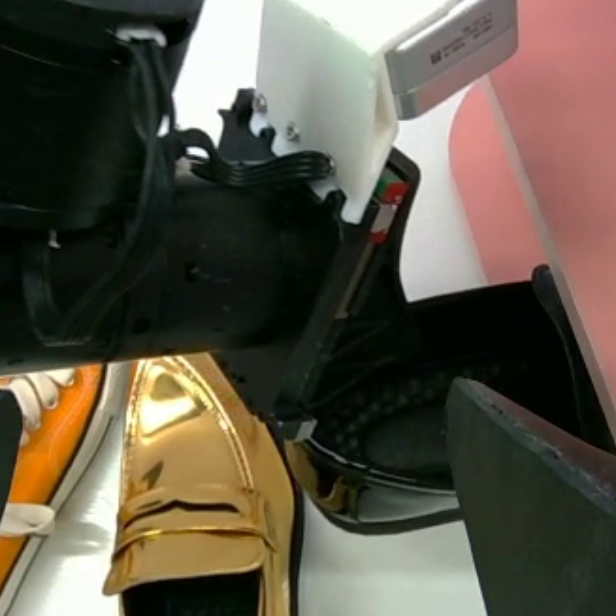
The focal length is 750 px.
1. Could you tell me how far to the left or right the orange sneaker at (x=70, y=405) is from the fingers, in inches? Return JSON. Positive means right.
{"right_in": -4.3}
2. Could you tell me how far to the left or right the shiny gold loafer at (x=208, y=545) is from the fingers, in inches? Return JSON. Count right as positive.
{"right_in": -0.7}
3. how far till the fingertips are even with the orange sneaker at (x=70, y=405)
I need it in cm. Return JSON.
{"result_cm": 17.1}
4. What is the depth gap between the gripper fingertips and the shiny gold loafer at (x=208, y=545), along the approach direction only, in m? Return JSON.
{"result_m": 0.065}
